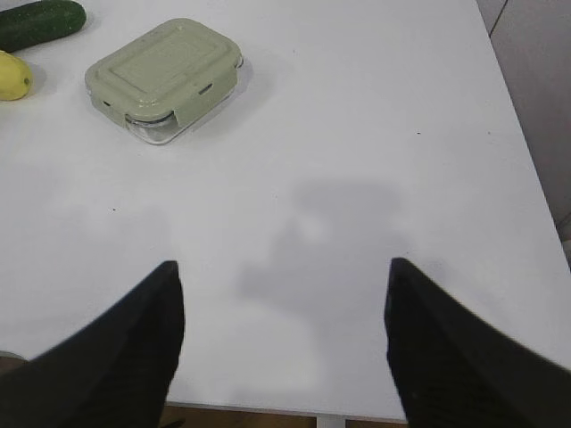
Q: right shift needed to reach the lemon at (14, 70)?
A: No.
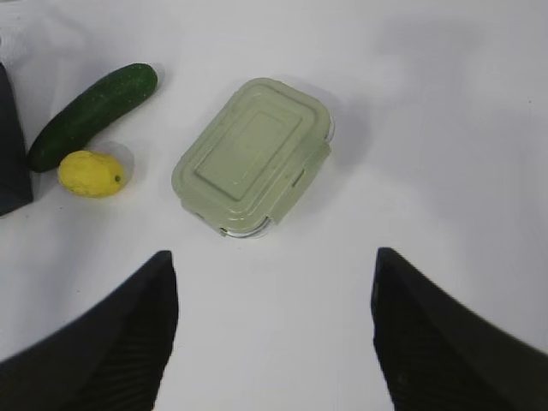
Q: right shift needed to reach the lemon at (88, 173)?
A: No.
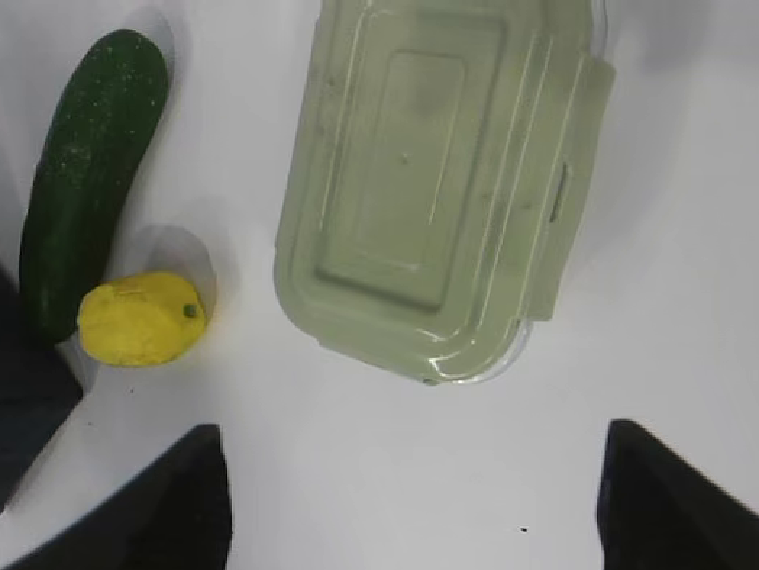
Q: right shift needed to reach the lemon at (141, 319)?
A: No.
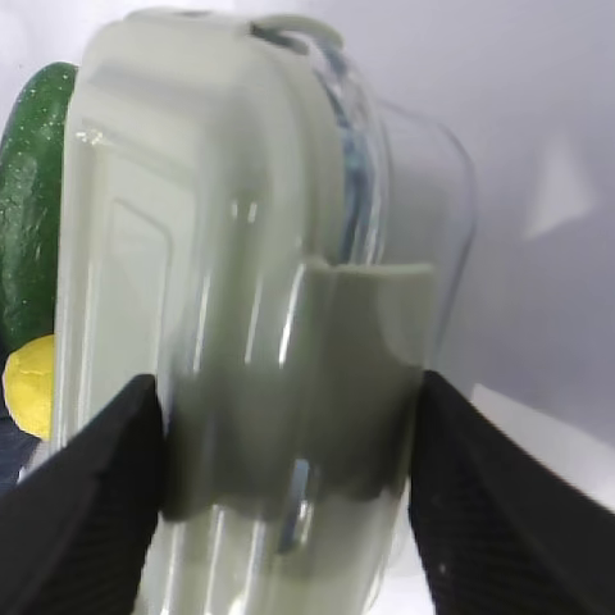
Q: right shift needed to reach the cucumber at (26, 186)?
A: No.
